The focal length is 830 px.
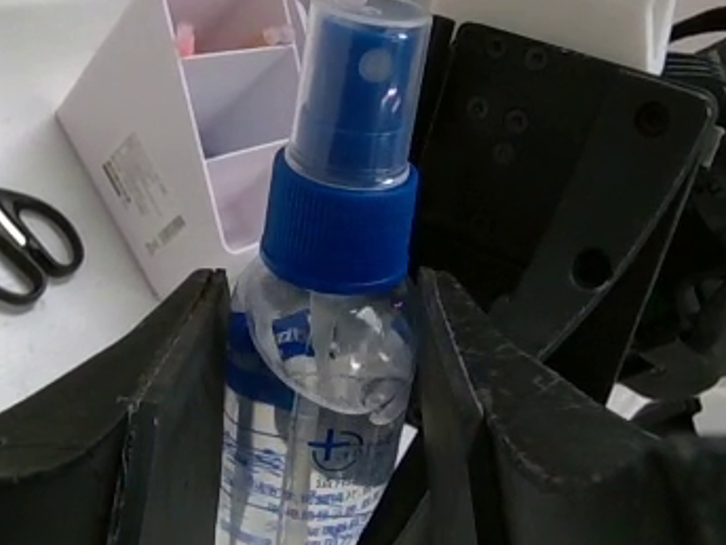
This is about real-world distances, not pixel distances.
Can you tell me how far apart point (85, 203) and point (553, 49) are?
359 millimetres

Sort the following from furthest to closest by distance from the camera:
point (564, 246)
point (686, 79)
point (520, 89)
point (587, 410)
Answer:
1. point (686, 79)
2. point (520, 89)
3. point (564, 246)
4. point (587, 410)

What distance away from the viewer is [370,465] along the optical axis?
0.14m

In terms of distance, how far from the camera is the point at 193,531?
0.10 metres

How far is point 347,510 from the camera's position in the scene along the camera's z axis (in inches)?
5.70

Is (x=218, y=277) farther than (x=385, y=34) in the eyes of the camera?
Yes

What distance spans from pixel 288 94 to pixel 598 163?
0.35m

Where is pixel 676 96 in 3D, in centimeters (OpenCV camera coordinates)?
(6.4, -3.6, 16.5)

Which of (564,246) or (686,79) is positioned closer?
(564,246)

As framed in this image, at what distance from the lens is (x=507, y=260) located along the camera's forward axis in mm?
195

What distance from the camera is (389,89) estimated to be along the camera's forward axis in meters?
0.12

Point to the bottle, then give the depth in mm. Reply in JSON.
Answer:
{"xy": [315, 480], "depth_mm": 139}

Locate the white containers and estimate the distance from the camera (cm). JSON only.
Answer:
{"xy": [150, 146], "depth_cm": 44.9}

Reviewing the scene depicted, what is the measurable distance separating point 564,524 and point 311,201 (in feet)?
0.25

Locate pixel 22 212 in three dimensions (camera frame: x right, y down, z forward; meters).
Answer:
(-0.185, -0.033, 0.447)

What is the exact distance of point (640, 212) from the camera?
0.17m

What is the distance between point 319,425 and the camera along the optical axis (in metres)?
0.13

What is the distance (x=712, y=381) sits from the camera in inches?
11.88

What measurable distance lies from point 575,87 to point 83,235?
1.155ft
